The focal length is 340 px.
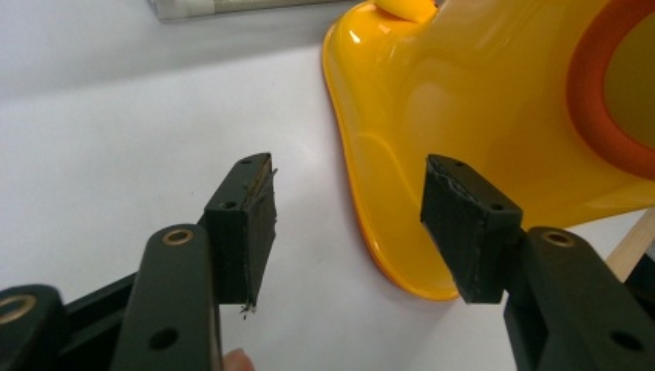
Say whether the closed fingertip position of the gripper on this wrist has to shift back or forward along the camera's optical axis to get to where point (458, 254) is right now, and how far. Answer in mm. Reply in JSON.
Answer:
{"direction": "back", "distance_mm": 20}

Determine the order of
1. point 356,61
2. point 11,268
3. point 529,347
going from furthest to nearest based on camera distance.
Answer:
1. point 356,61
2. point 11,268
3. point 529,347

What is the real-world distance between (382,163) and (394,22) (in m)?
0.098

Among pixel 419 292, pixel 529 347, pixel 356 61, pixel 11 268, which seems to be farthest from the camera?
pixel 356 61

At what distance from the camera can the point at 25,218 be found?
13.1 centimetres

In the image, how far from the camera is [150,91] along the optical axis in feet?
0.581

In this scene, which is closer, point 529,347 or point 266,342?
point 529,347

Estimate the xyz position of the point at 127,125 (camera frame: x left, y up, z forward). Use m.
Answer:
(0.098, 0.029, 0.164)

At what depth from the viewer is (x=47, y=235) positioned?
0.428ft

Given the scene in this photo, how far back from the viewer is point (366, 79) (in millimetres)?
198

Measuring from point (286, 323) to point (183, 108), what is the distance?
12.1 cm

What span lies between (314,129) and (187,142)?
0.071 metres

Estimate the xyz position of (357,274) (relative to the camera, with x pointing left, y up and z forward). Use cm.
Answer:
(-1.4, -4.3, 16.2)

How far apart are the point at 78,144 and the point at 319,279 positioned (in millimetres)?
126

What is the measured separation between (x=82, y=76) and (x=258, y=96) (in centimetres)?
8.9

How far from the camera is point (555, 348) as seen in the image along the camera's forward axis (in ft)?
0.183

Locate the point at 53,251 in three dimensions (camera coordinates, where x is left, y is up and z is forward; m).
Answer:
(0.106, -0.025, 0.128)

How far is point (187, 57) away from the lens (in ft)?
0.644

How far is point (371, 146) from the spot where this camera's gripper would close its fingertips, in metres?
0.078

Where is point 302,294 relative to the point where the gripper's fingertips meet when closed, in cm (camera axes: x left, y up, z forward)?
(1.6, -5.3, 4.2)

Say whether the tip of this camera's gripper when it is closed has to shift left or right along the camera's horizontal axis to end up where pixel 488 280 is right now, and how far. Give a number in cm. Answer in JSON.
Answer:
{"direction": "right", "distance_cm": 3.5}

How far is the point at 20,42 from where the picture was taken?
167mm

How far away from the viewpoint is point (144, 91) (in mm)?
176

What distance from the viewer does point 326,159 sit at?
0.627 feet

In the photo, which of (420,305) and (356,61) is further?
(356,61)

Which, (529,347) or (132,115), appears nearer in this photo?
(529,347)

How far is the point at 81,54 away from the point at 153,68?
35 mm
